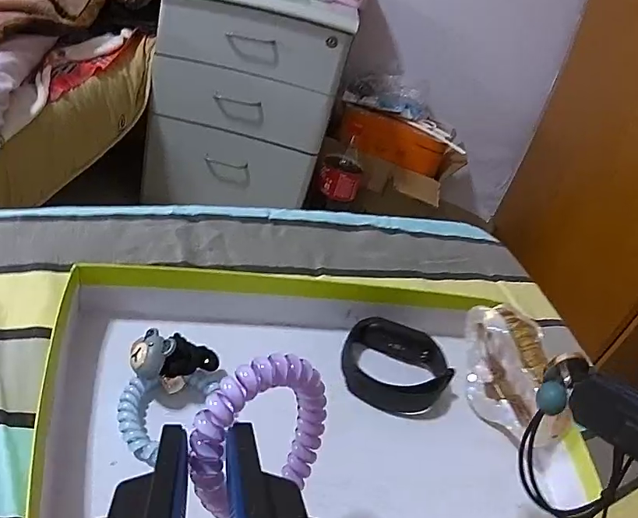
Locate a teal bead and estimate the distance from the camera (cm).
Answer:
(551, 403), 16.3 cm

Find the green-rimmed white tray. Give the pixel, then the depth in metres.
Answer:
[56, 340], 0.182 metres

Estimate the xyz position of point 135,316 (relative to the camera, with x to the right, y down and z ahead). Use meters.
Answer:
(-0.097, 0.030, 0.241)

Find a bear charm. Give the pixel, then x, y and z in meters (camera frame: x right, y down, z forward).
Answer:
[146,395], at (-0.079, 0.063, 0.204)

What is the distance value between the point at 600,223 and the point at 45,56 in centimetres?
113.5

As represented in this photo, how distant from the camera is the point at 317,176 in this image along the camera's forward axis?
1.167 m

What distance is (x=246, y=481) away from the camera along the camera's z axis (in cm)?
8.7

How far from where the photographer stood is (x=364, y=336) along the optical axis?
0.907ft

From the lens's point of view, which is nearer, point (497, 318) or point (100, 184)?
point (497, 318)

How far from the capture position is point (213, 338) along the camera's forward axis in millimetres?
248

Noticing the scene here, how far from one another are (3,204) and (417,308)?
0.613 m

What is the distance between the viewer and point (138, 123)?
102.2 centimetres

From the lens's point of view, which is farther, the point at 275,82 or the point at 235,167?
the point at 235,167

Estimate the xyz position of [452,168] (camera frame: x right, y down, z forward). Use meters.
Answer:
(0.365, -0.244, 1.249)

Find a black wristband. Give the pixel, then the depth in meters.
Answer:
[395, 368], 0.277 meters

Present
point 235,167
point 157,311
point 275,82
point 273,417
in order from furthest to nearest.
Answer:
point 235,167, point 275,82, point 157,311, point 273,417

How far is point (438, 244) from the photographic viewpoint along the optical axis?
412mm

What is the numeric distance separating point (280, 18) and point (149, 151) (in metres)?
0.435

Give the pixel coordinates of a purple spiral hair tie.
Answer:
(290, 395)

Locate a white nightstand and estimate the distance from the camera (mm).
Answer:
(251, 91), 951 mm

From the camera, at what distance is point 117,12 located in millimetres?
908

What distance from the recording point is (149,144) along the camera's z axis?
1032 millimetres

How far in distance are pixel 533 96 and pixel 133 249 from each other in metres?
1.401
